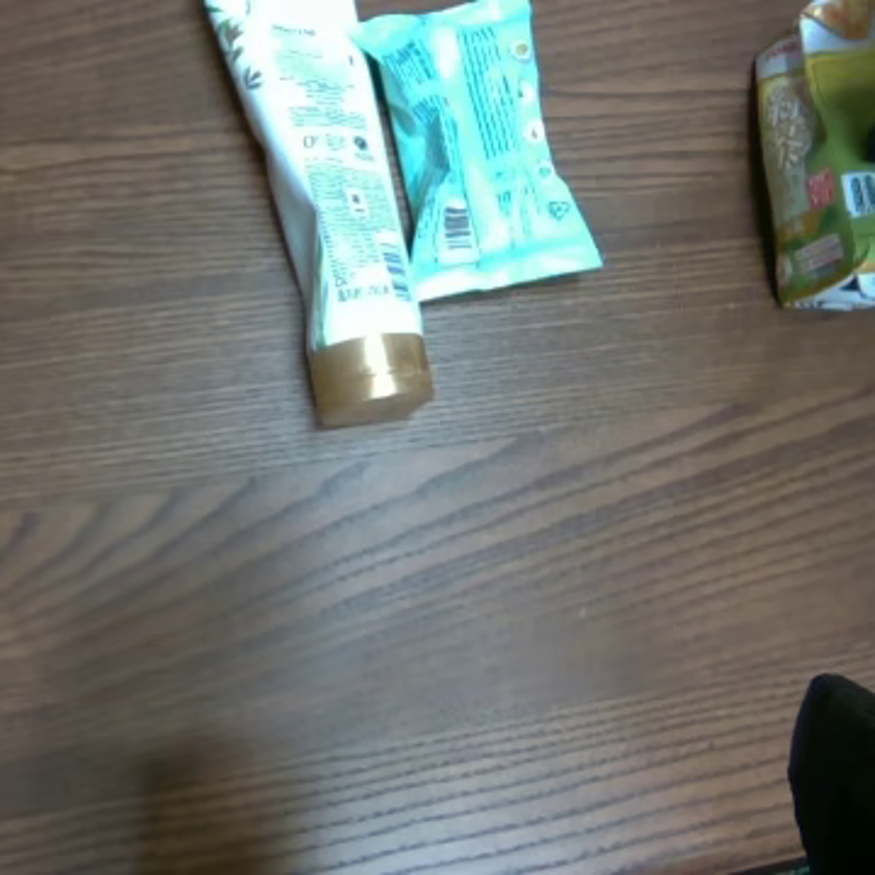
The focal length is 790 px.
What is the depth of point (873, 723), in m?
0.077
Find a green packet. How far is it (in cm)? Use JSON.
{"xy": [504, 239], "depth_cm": 34.1}
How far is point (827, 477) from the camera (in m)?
0.370
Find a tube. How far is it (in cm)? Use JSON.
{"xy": [353, 300], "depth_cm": 30.5}
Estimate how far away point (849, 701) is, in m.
0.082
